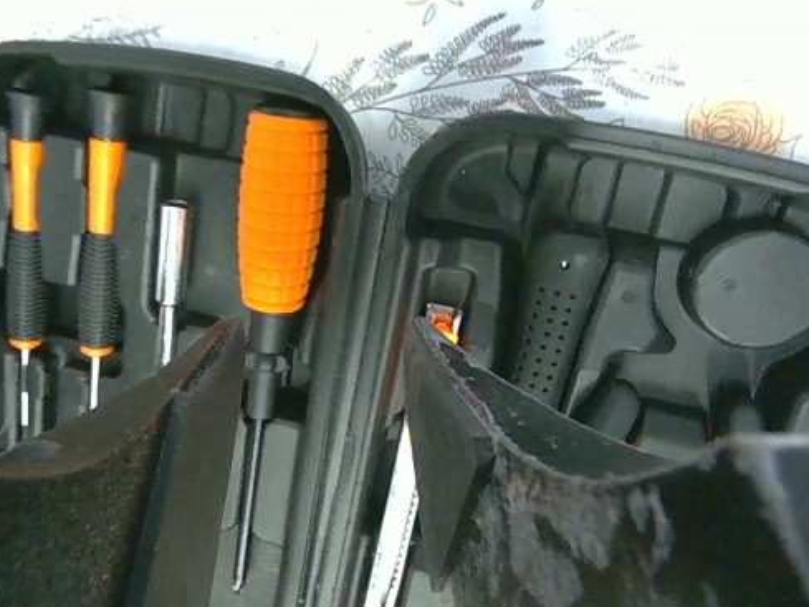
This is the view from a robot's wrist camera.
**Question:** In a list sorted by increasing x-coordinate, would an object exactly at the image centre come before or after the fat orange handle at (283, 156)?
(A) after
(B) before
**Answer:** A

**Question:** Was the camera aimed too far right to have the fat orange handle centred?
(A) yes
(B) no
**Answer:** A

